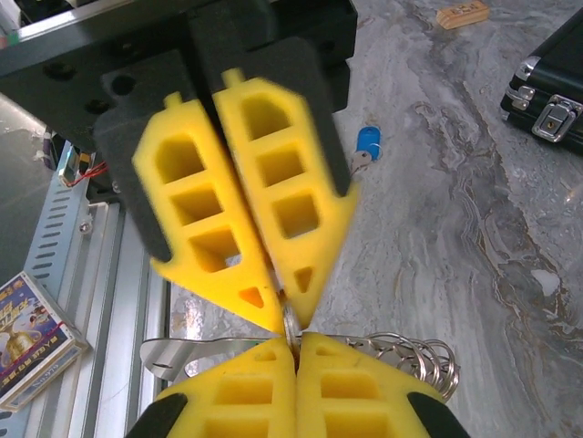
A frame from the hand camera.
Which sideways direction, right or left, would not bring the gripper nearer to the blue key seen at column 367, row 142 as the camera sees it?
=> Left
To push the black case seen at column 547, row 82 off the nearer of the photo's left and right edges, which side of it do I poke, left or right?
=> Left
